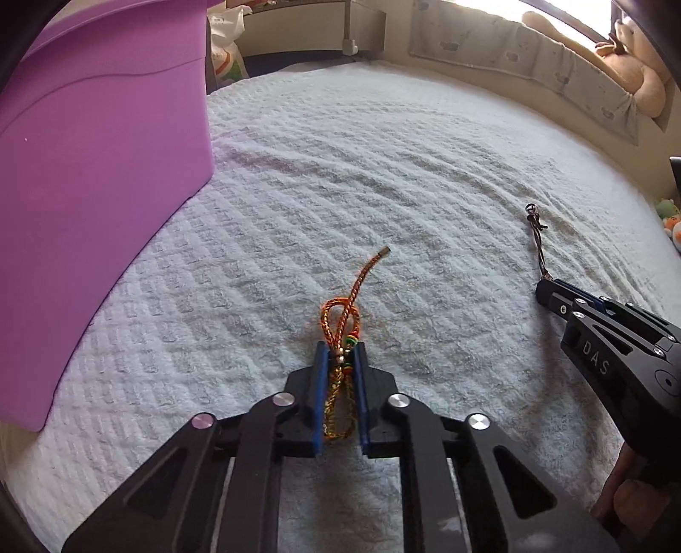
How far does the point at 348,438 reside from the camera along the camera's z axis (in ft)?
0.321

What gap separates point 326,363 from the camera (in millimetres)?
104

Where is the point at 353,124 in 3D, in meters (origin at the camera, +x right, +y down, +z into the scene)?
(0.015, -0.202, 0.284)

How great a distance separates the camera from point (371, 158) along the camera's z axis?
230 millimetres

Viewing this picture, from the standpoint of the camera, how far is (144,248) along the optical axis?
0.161 metres

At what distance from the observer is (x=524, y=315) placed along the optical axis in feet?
0.449

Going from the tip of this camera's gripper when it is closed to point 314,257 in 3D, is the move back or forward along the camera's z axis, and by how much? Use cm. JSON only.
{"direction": "forward", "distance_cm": 2.5}

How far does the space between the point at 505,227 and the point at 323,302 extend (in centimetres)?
16.5

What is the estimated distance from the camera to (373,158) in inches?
9.05

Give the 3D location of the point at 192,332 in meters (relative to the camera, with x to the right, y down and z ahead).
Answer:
(-0.081, 0.026, 0.124)

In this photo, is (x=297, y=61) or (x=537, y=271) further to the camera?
(x=297, y=61)

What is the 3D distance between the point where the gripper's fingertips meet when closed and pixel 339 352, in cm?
1.6

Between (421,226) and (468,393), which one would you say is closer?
(468,393)

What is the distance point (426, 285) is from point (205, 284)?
0.131 meters

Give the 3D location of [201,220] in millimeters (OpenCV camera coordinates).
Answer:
(-108, -50, 178)

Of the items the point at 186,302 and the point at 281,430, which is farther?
the point at 186,302

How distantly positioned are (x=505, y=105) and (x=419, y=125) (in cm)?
60.0

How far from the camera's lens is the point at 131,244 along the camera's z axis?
145 mm

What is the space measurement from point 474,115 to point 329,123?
31.7 cm

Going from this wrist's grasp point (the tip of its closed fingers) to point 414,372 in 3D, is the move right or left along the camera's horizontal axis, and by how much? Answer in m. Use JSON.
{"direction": "right", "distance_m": 0.035}

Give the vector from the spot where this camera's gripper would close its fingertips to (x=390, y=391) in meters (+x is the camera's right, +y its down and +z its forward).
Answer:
(0.018, 0.003, -0.044)

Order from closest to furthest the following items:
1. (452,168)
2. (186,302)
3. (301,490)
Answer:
1. (301,490)
2. (186,302)
3. (452,168)

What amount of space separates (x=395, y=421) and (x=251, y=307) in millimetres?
96

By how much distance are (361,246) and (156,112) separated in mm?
174

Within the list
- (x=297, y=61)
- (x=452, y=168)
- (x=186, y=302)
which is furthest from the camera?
(x=297, y=61)

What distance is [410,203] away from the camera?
0.627 feet

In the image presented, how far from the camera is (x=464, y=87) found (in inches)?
24.16
